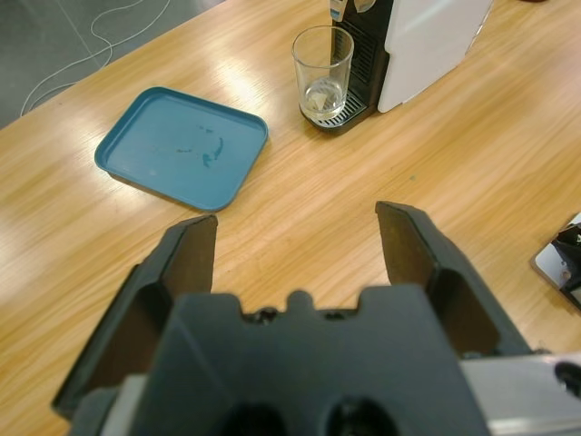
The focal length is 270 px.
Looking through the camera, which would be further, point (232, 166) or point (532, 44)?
point (532, 44)

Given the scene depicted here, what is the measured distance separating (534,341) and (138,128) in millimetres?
608

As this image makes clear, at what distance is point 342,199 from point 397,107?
17.9 centimetres

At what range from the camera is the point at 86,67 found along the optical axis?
1603 mm

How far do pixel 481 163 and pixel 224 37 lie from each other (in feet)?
1.595

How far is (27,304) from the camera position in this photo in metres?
0.347

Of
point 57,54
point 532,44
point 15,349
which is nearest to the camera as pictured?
point 15,349

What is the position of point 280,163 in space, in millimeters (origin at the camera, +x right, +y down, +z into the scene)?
(-23, -105, 394)

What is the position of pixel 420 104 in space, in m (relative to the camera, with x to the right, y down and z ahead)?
(0.190, -0.200, 0.411)

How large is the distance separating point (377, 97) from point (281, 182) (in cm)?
17.7

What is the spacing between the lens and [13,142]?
446mm

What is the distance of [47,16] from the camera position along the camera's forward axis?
6.105 feet

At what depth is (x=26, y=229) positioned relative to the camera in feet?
1.264

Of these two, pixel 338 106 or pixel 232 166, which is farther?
pixel 232 166

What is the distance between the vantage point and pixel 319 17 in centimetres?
49.5

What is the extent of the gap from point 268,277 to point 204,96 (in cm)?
32.6

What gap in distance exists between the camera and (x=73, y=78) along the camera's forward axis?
5.178 ft

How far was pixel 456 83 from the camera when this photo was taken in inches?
16.56

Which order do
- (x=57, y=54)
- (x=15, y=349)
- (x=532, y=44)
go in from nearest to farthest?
1. (x=15, y=349)
2. (x=532, y=44)
3. (x=57, y=54)

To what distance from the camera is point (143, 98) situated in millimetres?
448

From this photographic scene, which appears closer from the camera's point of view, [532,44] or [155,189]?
[155,189]

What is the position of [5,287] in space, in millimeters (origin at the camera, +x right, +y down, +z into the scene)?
(-399, 71, 357)

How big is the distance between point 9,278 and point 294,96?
0.491 m
